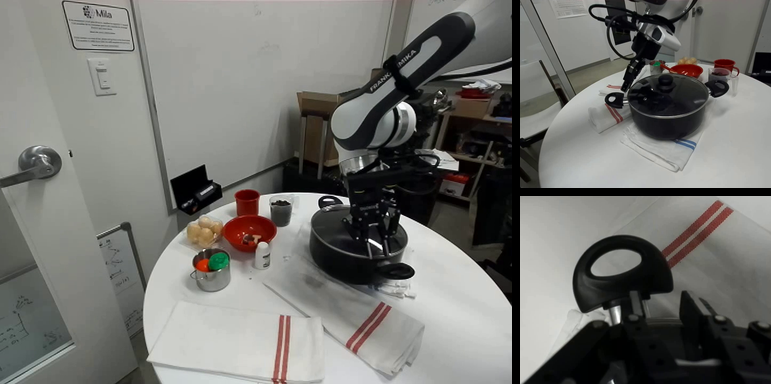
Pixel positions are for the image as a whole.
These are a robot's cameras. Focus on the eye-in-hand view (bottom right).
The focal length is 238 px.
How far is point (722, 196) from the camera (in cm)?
30.7
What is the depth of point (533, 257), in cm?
34.5
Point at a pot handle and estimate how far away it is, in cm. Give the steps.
Position in the image: (623, 288)
Edges: (572, 280), (666, 260)
Size in pixels = √((666 - 572)² + (280 - 260)²) = 96 px
True size ≈ 7.9 cm
Distance = focal length × true size / size in pixels = 238 × 7.9 / 96 = 19.6 cm
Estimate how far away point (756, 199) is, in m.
0.296
